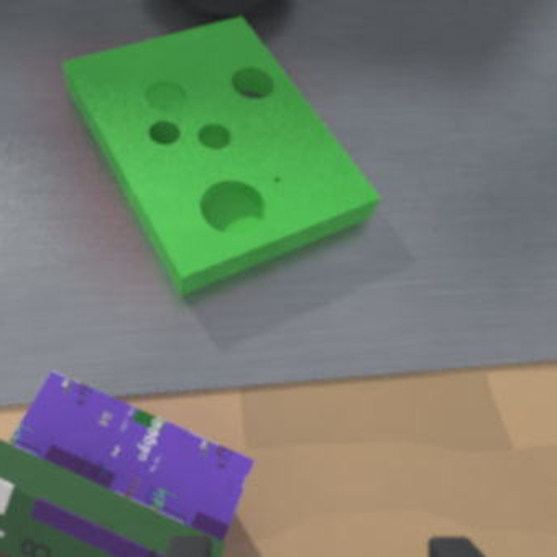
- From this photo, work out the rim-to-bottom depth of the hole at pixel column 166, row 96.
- 0.005 metres
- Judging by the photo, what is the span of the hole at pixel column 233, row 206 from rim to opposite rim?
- 0.046 metres
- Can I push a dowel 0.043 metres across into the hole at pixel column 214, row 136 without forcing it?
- no
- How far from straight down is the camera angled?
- 32°
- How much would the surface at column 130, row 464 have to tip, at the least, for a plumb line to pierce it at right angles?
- 0°
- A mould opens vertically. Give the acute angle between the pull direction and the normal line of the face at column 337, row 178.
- 0°
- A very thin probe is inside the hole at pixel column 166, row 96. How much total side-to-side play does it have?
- 0.031 metres
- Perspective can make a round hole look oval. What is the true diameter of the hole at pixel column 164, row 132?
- 0.023 metres
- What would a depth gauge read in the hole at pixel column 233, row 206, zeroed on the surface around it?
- 0.013 metres
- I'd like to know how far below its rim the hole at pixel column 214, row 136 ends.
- 0.012 metres
